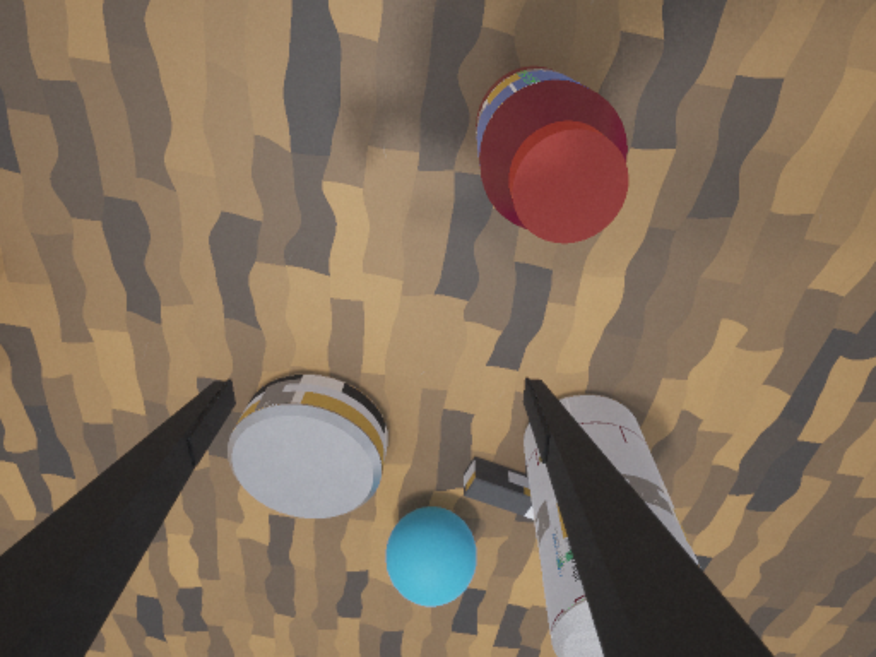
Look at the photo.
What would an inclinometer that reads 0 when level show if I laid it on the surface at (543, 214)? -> about 0 degrees
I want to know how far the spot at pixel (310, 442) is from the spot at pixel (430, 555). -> about 0.098 metres
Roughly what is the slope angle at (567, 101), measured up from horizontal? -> about 64 degrees
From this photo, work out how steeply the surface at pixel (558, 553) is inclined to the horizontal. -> about 90 degrees
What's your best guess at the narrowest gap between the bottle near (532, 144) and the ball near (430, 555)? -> about 0.201 metres
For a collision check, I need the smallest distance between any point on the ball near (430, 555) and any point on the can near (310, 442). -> about 0.032 metres
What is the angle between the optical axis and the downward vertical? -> about 31 degrees
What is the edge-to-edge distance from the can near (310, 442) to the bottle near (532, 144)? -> about 0.139 metres
